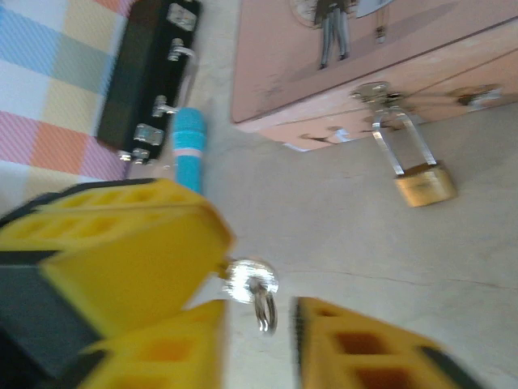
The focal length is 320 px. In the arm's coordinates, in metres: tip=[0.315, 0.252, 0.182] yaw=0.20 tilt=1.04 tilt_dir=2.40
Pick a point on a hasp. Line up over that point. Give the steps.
Hasp: pixel (379, 93)
Going straight down, the gripper lands at: (445, 304)
Offset right in the image ≈ 0.008 m (as if seen from straight overhead; perspective puts the point's pixel left of the landing spot)
Offset up in the image ≈ 0.120 m
Image right, in the arm's axes = (cos(yaw), sin(yaw)) = (cos(0.20), sin(0.20)) = (0.980, 0.199)
Image up, in the arm's axes = (-sin(yaw), cos(yaw)) = (-0.199, 0.980)
Move = offset right · image right + offset up · image up = 0.008 · (0.980, 0.199) + 0.120 · (-0.199, 0.980) = (-0.016, 0.119) m
New position = tip + move = (0.315, 0.252) + (-0.016, 0.119) = (0.299, 0.371) m
Distance to move = √((-0.016)² + 0.119²) = 0.120 m
Lined up to begin with (within 0.02 m)? 0.120 ≥ 0.02, so no
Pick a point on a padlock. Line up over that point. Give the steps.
Padlock: pixel (422, 185)
Going straight down, the gripper lands at: (445, 304)
Offset right in the image ≈ 0.007 m (as if seen from straight overhead; perspective puts the point's pixel left of the landing spot)
Offset up in the image ≈ 0.075 m
Image right, in the arm's axes = (cos(yaw), sin(yaw)) = (cos(0.20), sin(0.20)) = (0.980, 0.199)
Image up, in the arm's axes = (-sin(yaw), cos(yaw)) = (-0.199, 0.980)
Move = offset right · image right + offset up · image up = 0.007 · (0.980, 0.199) + 0.075 · (-0.199, 0.980) = (-0.008, 0.075) m
New position = tip + move = (0.315, 0.252) + (-0.008, 0.075) = (0.307, 0.327) m
Distance to move = √((-0.008)² + 0.075²) = 0.075 m
Lined up to begin with (within 0.02 m)? 0.075 ≥ 0.02, so no
